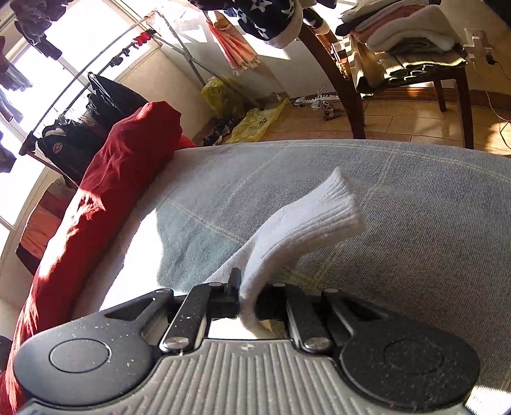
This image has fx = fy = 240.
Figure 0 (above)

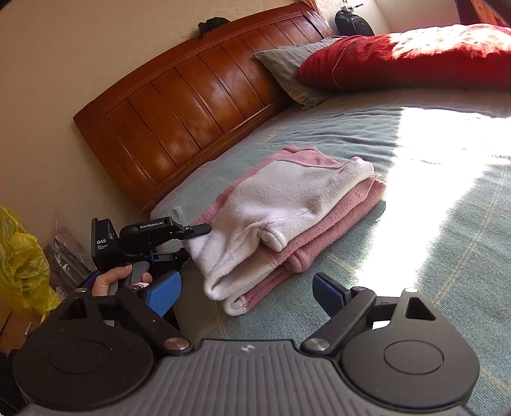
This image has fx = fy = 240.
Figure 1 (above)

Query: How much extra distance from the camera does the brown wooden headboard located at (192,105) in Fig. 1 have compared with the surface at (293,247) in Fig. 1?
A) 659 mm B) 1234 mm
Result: A
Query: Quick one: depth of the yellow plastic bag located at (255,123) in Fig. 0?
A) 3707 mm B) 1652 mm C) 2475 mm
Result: B
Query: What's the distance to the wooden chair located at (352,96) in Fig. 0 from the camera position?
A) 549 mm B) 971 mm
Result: A
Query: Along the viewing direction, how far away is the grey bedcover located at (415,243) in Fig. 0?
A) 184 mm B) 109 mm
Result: B
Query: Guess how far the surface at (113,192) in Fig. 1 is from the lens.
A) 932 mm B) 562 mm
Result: A
